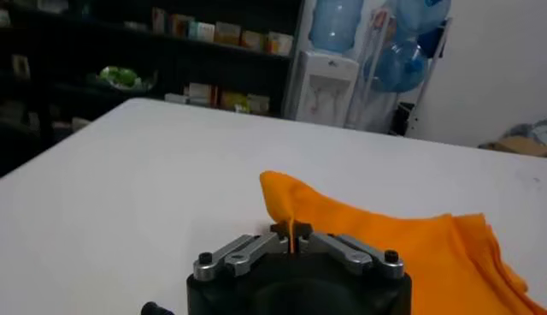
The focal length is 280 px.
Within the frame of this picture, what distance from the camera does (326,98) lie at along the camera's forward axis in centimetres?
161.6

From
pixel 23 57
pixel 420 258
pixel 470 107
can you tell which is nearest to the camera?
pixel 420 258

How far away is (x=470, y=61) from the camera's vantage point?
6.245ft

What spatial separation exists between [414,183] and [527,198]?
215 mm

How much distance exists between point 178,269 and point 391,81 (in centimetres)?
160.9

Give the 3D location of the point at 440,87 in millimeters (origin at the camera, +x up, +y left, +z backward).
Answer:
(512, -1166, -1975)

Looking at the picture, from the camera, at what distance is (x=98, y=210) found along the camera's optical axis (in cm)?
27.8

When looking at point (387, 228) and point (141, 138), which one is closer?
point (387, 228)

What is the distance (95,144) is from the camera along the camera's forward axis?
39.8cm

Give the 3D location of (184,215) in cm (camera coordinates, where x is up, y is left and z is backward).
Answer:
(-5.7, 9.6, -29.3)

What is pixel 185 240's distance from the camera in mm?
262

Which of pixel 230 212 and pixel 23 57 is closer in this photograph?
pixel 230 212

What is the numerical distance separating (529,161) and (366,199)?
0.58 m

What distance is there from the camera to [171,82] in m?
1.86

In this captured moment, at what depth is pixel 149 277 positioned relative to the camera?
0.22 metres

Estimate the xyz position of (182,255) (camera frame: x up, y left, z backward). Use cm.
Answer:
(-8.3, 8.2, -24.5)

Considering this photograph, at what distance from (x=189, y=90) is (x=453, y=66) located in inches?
70.27

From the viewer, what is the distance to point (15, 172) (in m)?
0.31

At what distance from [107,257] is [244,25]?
1.80 meters

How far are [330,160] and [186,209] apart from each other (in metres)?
0.27

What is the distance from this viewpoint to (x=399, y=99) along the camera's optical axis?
1973 mm

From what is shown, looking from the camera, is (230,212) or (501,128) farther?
(501,128)

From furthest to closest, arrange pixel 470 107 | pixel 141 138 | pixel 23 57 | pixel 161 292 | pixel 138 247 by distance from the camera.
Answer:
pixel 470 107, pixel 23 57, pixel 141 138, pixel 138 247, pixel 161 292
